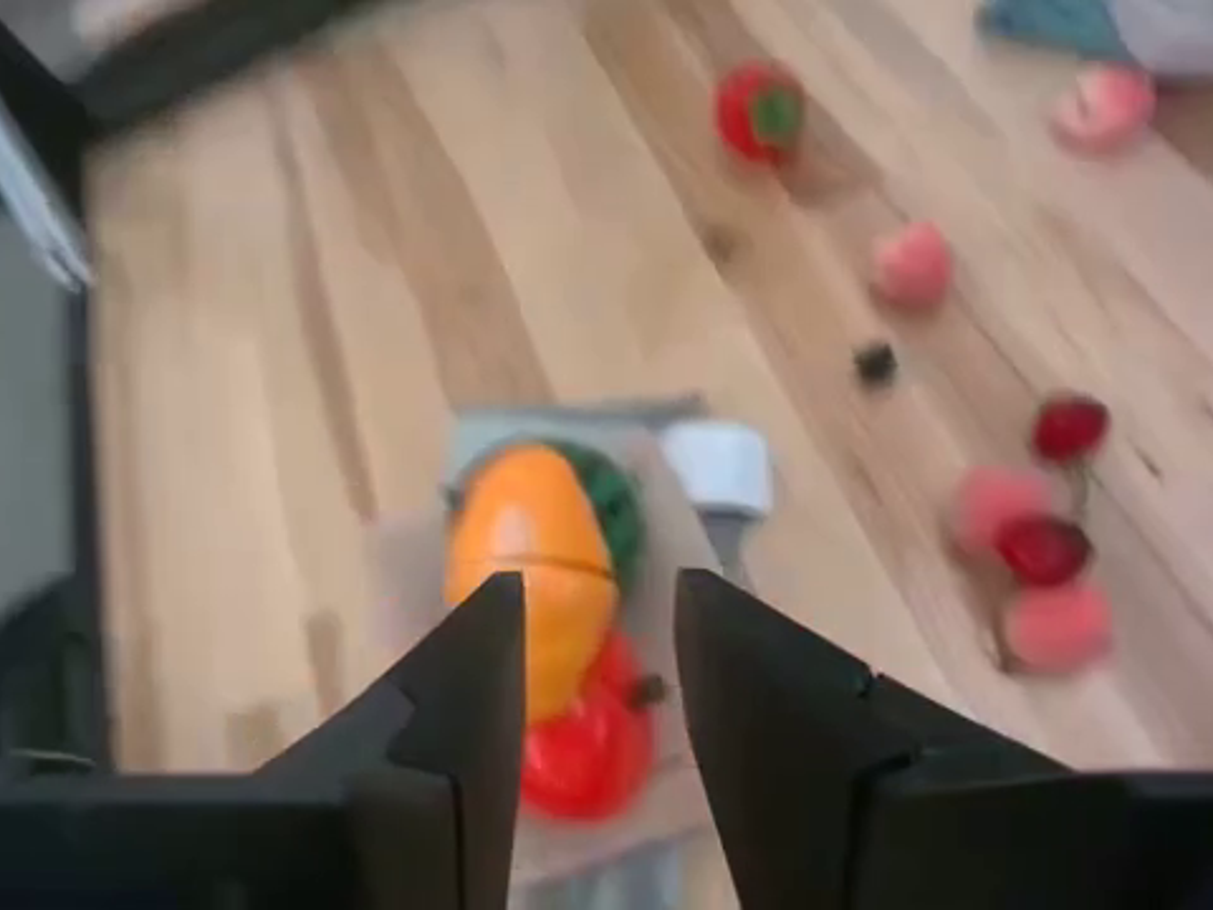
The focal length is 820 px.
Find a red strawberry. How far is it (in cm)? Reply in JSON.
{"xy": [1044, 547], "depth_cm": 24.9}
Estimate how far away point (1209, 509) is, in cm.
26.6
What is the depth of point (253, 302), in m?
0.440
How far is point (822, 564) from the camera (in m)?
0.296
